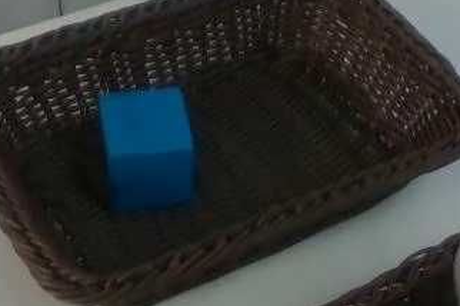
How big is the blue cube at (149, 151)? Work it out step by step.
True size ≈ 6.9 cm
Endpoints: (141, 90), (157, 206)
Size in pixels = √((157 - 141)² + (206 - 90)²) = 117 px
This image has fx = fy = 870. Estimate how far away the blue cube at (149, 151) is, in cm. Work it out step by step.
Depth = focal length × true size / size in pixels = 870 × 6.9 / 117 = 51.3 cm
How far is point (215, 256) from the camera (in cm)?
45.9
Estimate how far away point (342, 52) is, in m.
0.61
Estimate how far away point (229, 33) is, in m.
0.60
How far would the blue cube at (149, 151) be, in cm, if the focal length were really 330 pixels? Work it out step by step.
Depth = focal length × true size / size in pixels = 330 × 6.9 / 117 = 19.5 cm
